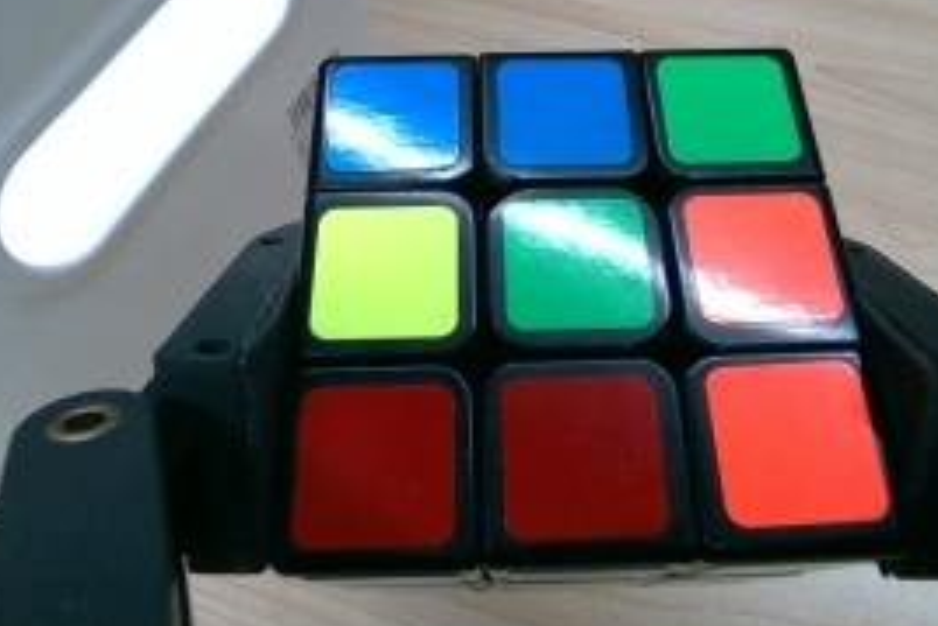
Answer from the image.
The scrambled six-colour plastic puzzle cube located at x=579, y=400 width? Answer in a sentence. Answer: From the image, the width of the scrambled six-colour plastic puzzle cube located at x=579, y=400 is estimated at 0.055 m.
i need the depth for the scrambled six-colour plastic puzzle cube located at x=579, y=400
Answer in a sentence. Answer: Looking through the camera, the scrambled six-colour plastic puzzle cube located at x=579, y=400 is about 0.072 m away.
